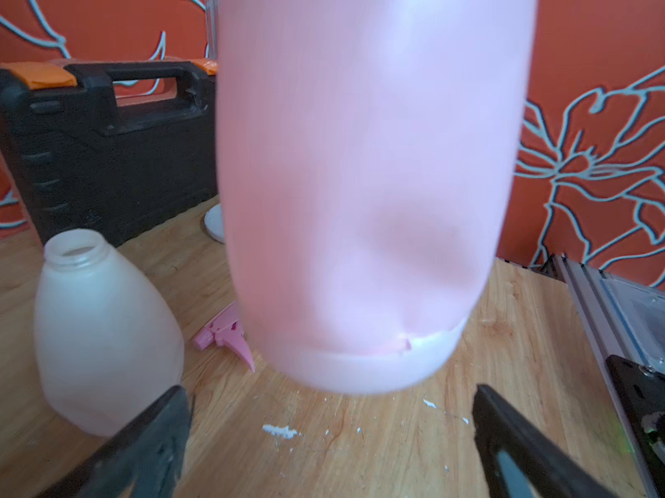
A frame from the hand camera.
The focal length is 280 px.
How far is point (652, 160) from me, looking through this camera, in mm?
About 404 mm
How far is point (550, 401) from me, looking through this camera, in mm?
About 292 mm
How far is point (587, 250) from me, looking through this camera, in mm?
About 496 mm
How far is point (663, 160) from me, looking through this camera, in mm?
About 399 mm
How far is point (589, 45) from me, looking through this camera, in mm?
About 373 mm
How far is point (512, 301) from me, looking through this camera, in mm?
About 401 mm
